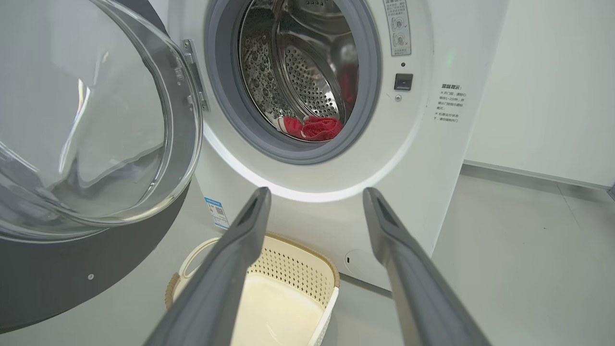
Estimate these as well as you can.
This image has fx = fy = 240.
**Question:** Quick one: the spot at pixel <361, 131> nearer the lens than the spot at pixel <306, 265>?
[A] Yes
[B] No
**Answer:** [A] Yes

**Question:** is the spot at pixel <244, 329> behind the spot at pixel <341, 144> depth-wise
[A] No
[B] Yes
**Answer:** [B] Yes

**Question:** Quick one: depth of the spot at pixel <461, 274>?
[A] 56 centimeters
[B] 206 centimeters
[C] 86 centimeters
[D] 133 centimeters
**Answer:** [A] 56 centimeters

